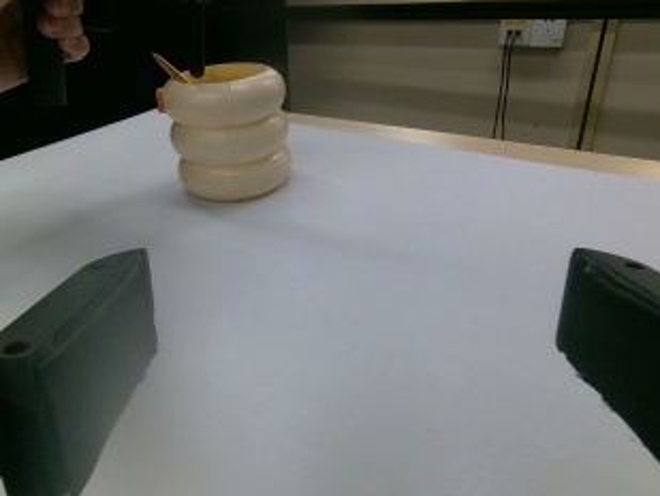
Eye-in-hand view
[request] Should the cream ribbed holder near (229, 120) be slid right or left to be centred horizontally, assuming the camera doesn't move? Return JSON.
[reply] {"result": "right"}
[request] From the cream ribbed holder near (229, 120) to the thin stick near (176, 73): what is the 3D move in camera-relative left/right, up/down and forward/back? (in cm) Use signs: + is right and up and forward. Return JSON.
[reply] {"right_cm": -4.6, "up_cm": 4.2, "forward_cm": 1.6}
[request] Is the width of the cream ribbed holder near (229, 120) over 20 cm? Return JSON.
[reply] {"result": false}
